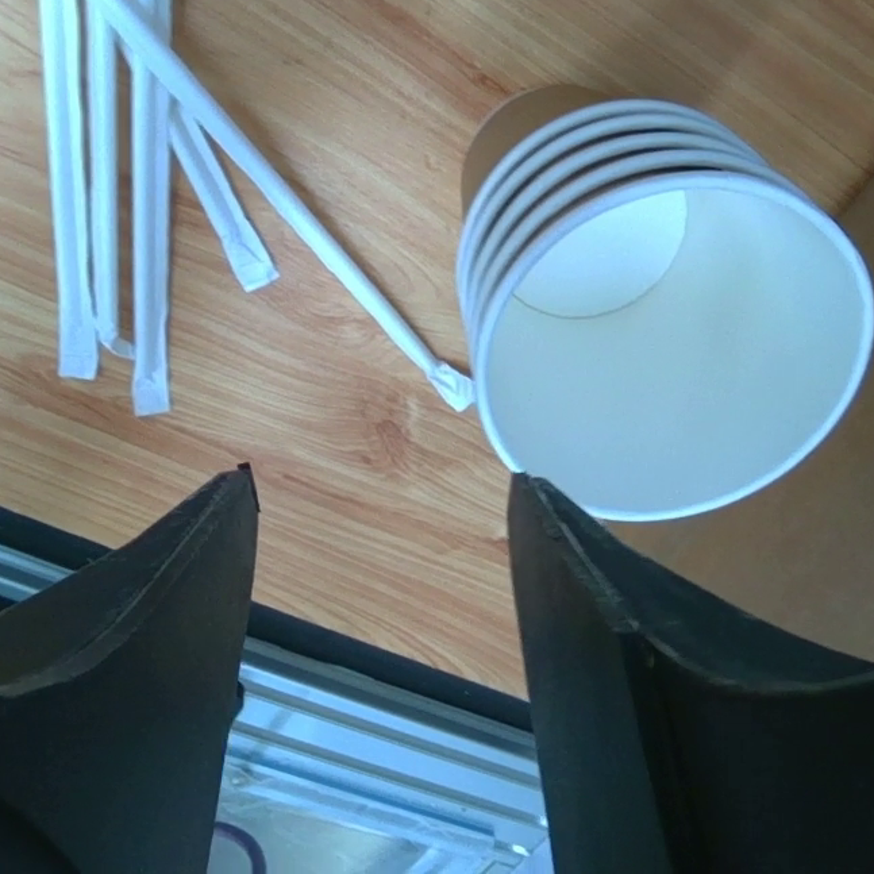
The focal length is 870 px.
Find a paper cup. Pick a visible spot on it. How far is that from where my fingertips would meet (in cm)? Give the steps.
Where the fingertips would meet: at (379, 485), depth: about 14.9 cm
Paper cup: at (661, 281), depth: about 28.8 cm
Forward = object depth - fingertip depth = 28.8 - 14.9 = 13.9 cm
Right of the fingertips: about 9.3 cm
Down from the fingertips: about -5.1 cm
Distance = sqrt(forward^2 + right^2 + down^2) = sqrt(13.9^2 + 9.3^2 + (-5.1)^2) = 17.5 cm
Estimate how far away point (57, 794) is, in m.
0.060
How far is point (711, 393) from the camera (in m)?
0.244
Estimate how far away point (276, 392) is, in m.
0.360
